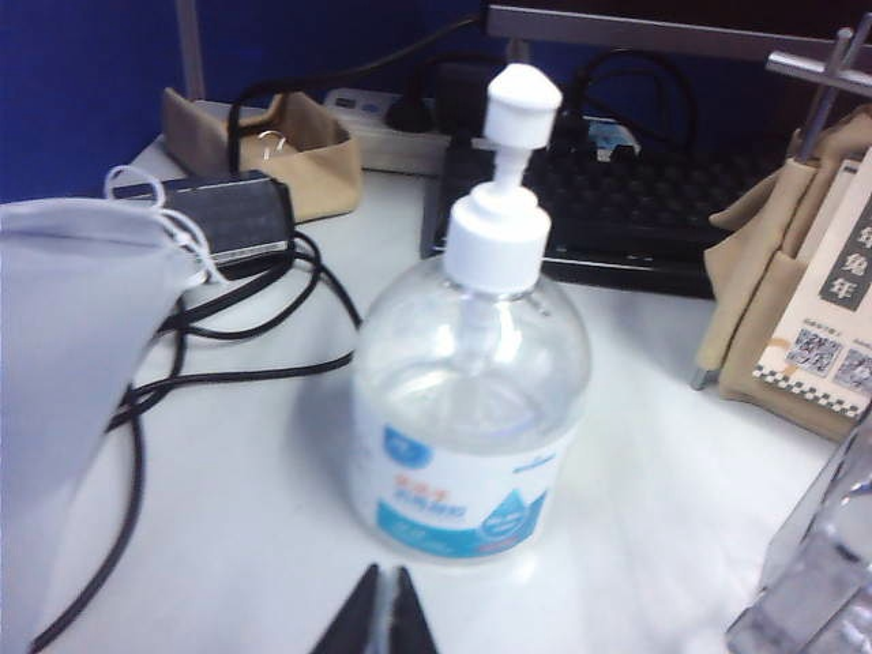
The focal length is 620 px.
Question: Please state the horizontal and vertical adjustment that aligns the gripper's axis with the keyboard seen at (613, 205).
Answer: 12.0 cm to the right; 5.2 cm down

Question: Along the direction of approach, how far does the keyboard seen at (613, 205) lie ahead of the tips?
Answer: around 34.9 cm

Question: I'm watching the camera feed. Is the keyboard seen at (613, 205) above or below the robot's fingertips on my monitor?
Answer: above

